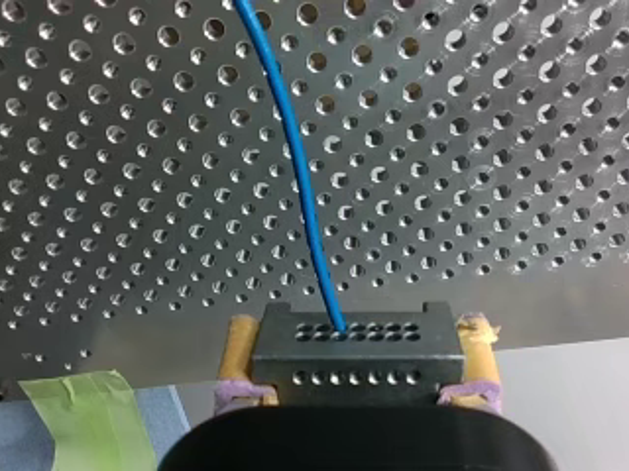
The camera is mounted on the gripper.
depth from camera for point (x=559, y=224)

~12.0in

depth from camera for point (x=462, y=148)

~11.1in

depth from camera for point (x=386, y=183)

~11.6in

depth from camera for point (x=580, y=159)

~11.1in

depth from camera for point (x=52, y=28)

~10.2in

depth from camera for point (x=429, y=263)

~12.9in

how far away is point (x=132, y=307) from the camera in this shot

~13.9in

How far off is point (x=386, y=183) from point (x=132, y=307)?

~6.6in

